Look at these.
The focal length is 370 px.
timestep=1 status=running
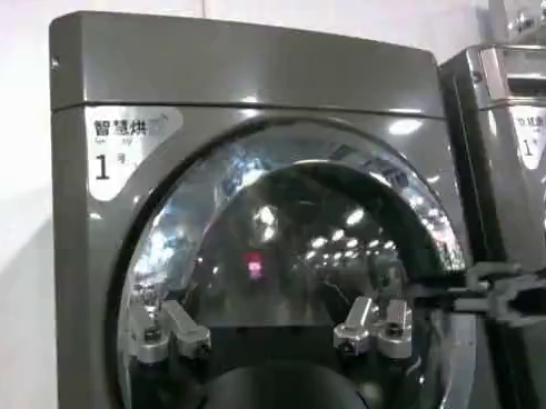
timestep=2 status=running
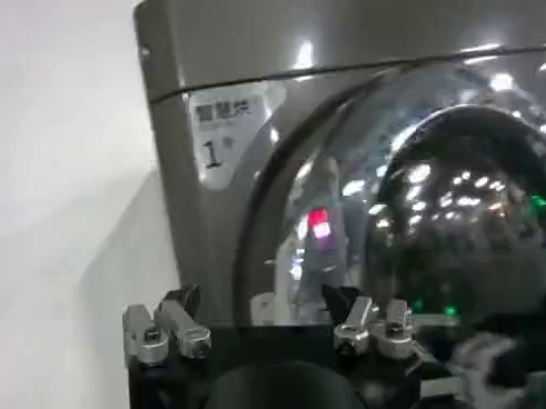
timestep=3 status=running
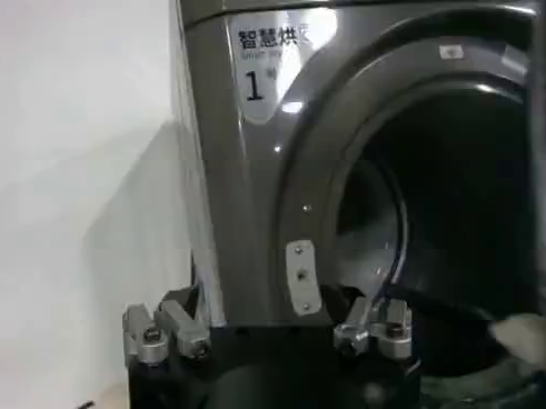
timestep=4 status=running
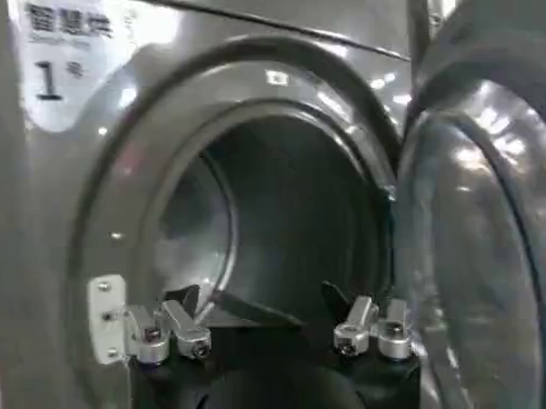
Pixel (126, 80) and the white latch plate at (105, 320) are 232 millimeters apart.
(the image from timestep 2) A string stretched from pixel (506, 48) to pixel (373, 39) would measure 220 millimeters.
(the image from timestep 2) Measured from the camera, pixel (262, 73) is 464 millimeters away.
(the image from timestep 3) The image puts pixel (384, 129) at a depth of 476 millimeters.
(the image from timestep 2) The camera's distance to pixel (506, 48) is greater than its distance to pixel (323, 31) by 79 millimeters.
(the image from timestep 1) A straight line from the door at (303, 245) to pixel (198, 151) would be 207 millimeters long.
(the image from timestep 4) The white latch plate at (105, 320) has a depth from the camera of 344 millimeters.
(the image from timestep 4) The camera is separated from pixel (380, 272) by 609 millimeters.
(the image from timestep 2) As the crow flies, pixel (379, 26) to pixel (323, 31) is 84 millimeters.
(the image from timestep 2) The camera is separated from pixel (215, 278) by 435 millimeters.
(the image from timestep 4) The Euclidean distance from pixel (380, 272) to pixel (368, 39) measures 369 millimeters.
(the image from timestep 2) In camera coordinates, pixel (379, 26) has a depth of 512 millimeters.
